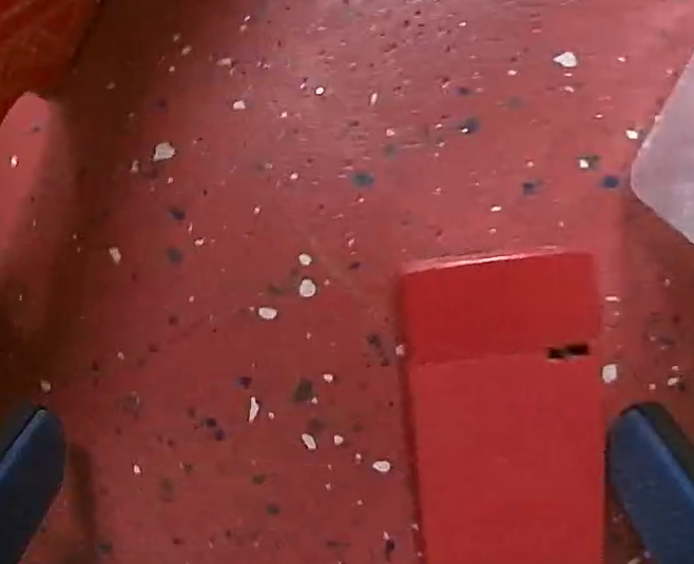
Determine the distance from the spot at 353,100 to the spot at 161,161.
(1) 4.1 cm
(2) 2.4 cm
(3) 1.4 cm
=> (1) 4.1 cm
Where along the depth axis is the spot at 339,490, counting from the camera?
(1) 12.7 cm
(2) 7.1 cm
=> (1) 12.7 cm
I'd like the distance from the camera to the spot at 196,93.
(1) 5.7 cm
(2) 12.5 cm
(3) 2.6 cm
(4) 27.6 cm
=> (2) 12.5 cm
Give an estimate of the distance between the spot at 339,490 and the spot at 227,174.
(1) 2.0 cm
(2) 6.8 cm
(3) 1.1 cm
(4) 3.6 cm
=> (2) 6.8 cm
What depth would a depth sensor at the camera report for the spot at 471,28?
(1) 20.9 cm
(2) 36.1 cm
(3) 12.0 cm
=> (3) 12.0 cm
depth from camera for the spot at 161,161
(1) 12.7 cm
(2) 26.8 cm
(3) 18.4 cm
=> (1) 12.7 cm
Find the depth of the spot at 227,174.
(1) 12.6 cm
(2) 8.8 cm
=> (1) 12.6 cm
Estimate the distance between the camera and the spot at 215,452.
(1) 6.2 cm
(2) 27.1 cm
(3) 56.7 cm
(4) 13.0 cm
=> (4) 13.0 cm
